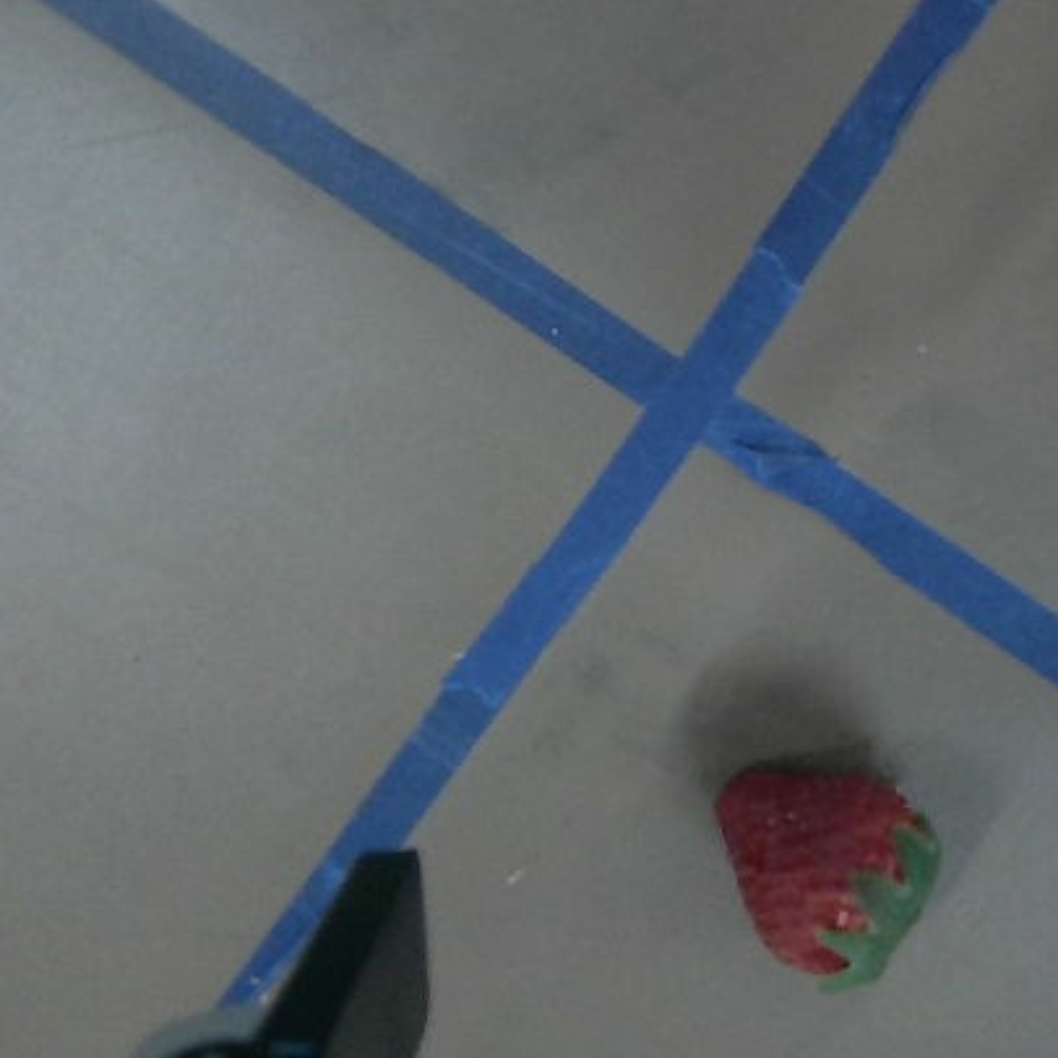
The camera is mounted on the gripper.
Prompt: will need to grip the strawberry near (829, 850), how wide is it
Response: about 1.4 in

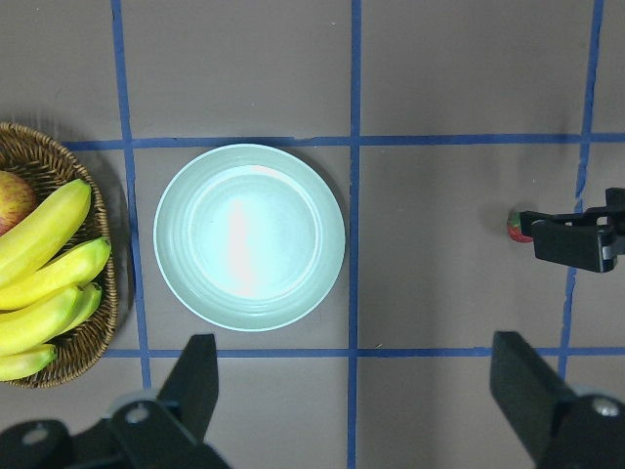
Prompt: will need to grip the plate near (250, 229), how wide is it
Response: about 7.8 in

